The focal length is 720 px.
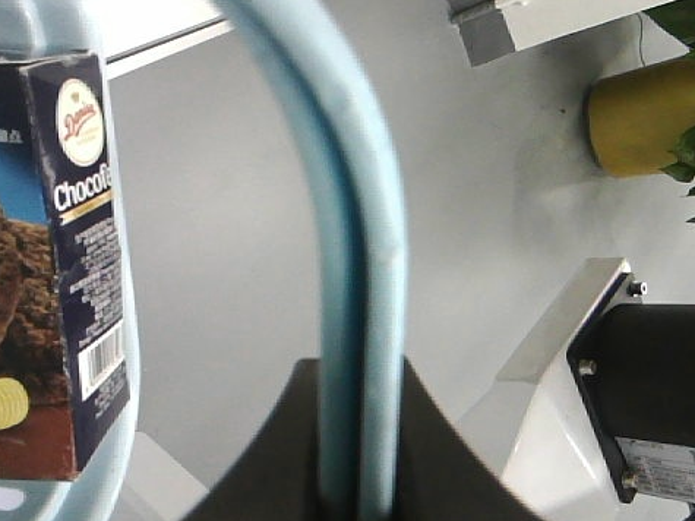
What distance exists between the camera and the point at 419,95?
1.451m

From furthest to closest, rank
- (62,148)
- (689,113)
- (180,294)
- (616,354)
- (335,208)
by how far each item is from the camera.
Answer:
(689,113), (180,294), (616,354), (62,148), (335,208)

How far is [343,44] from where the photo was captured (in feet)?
0.270

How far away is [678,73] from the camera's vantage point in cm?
160.5

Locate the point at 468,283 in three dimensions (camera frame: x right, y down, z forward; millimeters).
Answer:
(250, 47, 1497)

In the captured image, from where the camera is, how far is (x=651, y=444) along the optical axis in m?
0.354

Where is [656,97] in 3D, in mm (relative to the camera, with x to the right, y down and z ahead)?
(699, -370, 1631)

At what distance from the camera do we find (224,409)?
1106 millimetres

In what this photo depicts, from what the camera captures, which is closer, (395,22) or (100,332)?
(100,332)

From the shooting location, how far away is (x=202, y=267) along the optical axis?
1.096 metres

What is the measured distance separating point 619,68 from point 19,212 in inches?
82.96

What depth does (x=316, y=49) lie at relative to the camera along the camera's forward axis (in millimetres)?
78

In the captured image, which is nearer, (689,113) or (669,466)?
(669,466)

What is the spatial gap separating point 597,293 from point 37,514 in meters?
0.271

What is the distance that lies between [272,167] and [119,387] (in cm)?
96.1

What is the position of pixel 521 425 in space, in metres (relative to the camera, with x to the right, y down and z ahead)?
(0.076, 0.071, 0.320)

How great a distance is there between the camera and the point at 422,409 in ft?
0.359

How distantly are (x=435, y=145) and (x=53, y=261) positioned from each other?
131.8 centimetres

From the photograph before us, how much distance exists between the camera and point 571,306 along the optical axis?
0.369m

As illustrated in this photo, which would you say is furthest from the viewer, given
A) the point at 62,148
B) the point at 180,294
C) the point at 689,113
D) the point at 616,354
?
the point at 689,113

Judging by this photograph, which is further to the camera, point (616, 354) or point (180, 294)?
point (180, 294)

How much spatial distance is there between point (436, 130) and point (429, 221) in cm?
19.7
